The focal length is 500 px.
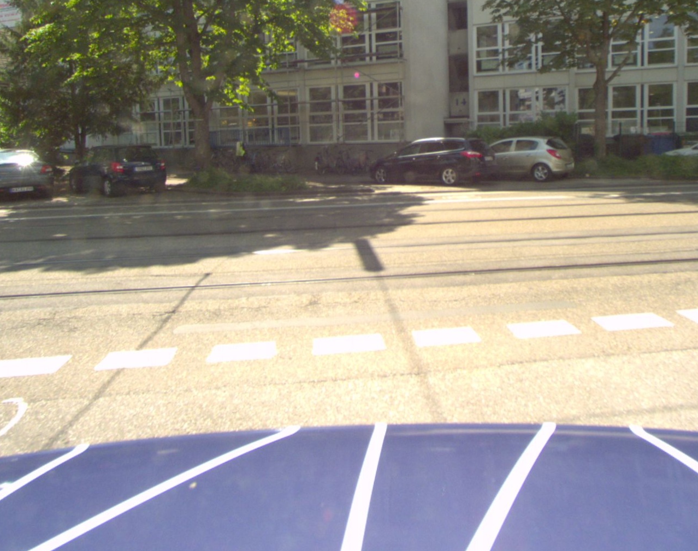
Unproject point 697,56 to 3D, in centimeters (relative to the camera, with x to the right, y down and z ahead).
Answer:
(2108, -1298, 2667)

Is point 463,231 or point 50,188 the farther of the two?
point 50,188

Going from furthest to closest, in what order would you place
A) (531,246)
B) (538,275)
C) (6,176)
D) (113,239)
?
(6,176), (113,239), (531,246), (538,275)

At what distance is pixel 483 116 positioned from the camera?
29857mm

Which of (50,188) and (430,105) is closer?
(50,188)

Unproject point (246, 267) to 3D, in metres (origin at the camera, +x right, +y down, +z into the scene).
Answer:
(-1.25, -0.13, 6.39)

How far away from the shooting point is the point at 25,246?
8.37m

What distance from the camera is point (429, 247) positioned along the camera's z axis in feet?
23.1

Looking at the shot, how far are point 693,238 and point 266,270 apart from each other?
236 inches

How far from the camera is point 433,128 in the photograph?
83.8ft

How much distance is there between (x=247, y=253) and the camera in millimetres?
7105

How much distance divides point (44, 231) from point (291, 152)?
1437 centimetres

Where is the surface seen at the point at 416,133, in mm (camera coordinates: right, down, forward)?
(3251, -6666, 22586)

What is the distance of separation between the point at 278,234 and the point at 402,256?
262cm

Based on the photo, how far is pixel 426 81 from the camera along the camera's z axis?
23.7 metres

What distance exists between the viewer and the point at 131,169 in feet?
45.9

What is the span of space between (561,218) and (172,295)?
6.83 metres

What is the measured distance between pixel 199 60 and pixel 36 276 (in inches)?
435

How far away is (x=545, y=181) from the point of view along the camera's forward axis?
48.6ft

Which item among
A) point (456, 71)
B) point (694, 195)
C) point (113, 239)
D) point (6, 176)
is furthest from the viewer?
point (456, 71)

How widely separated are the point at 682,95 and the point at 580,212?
21.4m

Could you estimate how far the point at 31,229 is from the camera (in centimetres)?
1013

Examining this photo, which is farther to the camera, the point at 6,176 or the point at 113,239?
the point at 6,176
